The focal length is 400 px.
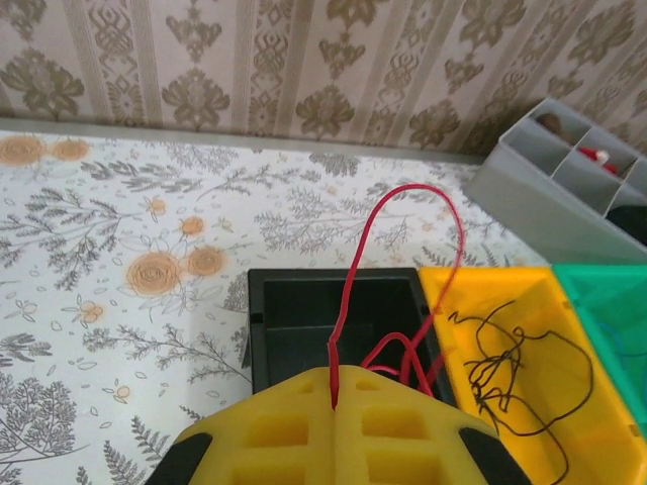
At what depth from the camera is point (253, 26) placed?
363mm

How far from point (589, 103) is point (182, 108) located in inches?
19.75

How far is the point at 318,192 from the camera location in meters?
0.411

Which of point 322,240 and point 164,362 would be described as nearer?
point 164,362

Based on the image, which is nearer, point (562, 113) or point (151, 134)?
point (151, 134)

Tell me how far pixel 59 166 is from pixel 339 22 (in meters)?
0.292

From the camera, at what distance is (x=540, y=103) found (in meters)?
0.467

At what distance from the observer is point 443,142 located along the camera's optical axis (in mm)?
519

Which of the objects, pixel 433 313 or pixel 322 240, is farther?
pixel 322 240

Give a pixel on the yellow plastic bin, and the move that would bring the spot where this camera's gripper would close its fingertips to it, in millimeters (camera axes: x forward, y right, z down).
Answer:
[485,278], offset (202, 118, -8)

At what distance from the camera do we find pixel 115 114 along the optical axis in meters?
0.417

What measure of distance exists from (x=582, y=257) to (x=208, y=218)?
37.3cm

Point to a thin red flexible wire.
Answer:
[409, 188]

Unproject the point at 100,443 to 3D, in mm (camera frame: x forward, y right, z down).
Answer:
(245, -142, 126)

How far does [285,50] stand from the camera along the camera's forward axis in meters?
0.387

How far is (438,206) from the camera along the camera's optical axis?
44.1 cm

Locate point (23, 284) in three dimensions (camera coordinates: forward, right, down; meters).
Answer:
(0.289, -0.225, 0.031)

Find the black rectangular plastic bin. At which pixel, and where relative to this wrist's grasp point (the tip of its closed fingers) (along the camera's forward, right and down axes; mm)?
(294,323), offset (217, -27, 29)

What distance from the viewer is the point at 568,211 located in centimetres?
38.4

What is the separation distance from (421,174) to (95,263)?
0.347 metres
